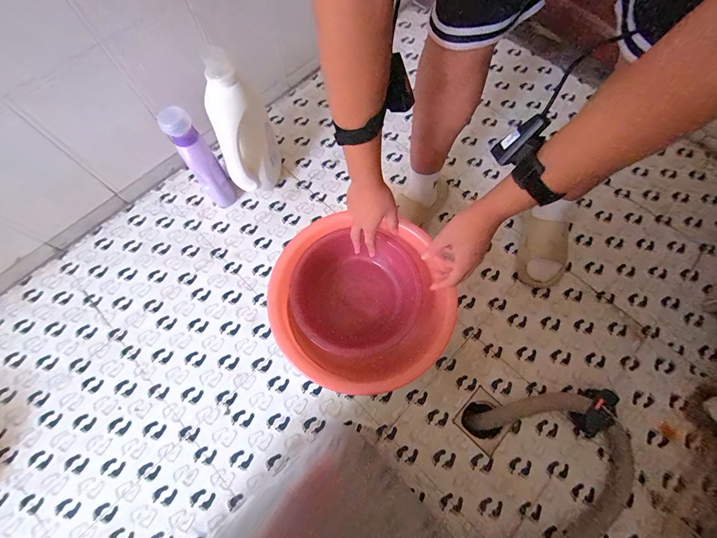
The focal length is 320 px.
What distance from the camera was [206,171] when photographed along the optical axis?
2.515 ft

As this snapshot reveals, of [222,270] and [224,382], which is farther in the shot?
[222,270]

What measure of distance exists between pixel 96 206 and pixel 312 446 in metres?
0.79

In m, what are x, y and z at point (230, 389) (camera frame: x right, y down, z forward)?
(-0.282, 0.265, 0.713)

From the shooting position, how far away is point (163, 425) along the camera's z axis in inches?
26.94

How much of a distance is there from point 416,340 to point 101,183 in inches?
32.82

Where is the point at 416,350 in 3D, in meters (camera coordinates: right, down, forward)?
(0.105, 0.148, 0.588)

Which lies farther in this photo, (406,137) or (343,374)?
(406,137)

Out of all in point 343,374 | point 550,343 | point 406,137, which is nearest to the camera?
point 343,374

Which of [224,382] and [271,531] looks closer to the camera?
[271,531]

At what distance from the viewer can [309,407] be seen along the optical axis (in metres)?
0.70

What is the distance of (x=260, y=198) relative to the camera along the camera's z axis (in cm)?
88.6

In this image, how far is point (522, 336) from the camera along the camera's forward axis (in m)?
0.76

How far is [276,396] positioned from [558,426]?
607mm

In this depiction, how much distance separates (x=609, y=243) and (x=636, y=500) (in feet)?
1.86

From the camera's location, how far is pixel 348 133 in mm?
420

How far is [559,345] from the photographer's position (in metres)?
0.75

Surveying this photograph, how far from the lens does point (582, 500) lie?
2.109 ft

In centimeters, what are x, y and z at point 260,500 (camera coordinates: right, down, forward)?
(-19.3, 45.5, 63.7)

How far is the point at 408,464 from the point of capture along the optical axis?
2.178 ft

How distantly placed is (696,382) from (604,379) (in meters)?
0.20

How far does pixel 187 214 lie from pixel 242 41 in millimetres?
454

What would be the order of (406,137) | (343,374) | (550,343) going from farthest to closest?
1. (406,137)
2. (550,343)
3. (343,374)
